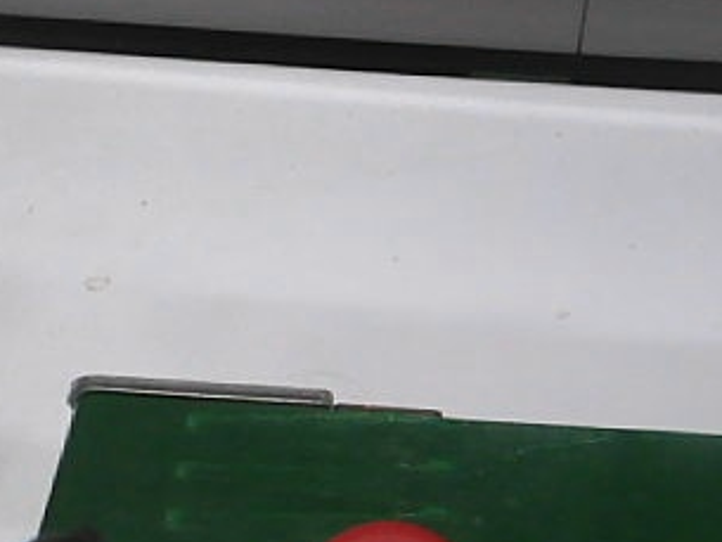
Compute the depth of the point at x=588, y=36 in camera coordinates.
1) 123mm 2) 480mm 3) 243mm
2) 480mm
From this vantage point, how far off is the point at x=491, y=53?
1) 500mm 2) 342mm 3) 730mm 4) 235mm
1) 500mm
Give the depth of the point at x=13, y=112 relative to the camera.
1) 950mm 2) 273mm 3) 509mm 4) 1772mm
3) 509mm
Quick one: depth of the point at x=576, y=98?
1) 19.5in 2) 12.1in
1) 19.5in
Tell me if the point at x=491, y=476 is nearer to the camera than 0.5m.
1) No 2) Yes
2) Yes
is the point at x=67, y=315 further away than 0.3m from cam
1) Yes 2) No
1) Yes
